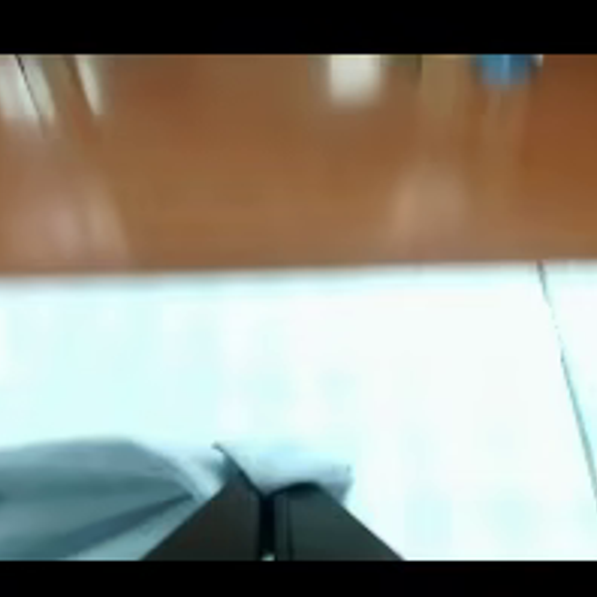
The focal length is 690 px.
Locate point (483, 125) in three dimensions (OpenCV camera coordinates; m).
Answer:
(0.255, -0.238, 0.988)

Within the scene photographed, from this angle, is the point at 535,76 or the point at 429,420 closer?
the point at 429,420

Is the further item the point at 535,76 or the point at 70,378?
the point at 535,76

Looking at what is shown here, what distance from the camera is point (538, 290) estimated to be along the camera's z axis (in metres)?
0.810

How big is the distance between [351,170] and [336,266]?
6.66 inches

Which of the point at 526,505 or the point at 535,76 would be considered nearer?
the point at 526,505

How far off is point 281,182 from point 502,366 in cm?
37.4

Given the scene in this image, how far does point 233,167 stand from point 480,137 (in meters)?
0.339

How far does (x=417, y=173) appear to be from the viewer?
93.0 cm

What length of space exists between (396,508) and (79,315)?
1.376 feet

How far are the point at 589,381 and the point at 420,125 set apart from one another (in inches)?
17.21

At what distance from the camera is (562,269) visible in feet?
2.720

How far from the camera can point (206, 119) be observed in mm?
1007

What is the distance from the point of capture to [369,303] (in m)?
0.801

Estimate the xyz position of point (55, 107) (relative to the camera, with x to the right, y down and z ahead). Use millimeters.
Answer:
(-360, -284, 1032)

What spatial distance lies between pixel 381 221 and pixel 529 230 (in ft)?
0.585

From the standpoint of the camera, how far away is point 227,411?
2.345 ft

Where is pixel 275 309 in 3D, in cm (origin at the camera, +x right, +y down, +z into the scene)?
(-2.6, 1.2, 79.7)

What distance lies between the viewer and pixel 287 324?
0.784 metres

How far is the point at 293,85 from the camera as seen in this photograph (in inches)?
41.33

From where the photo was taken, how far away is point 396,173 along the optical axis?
931mm
